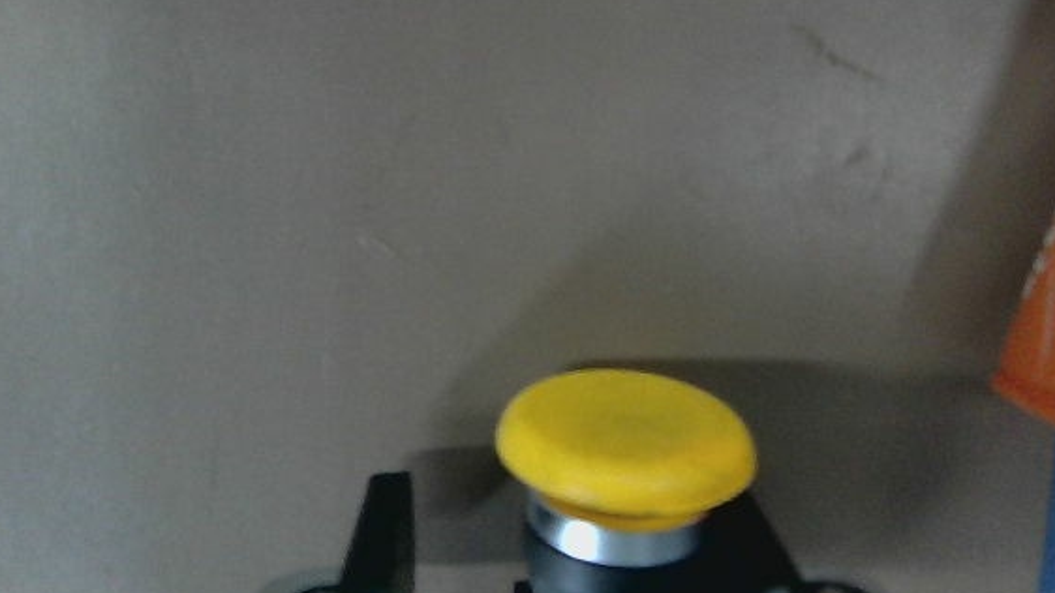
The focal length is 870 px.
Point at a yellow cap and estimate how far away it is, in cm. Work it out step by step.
Pixel: (629, 451)
Opposite edges: (500, 424), (754, 475)
Size in pixels = √((754 − 500)² + (475 − 424)²) = 259 px
Actual size ≈ 3.9 cm
Distance from the camera = focal length × actual size / size in pixels = 870 × 3.9 / 259 = 13.1 cm
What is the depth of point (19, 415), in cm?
15.4
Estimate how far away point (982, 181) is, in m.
0.15
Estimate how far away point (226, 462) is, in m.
0.16
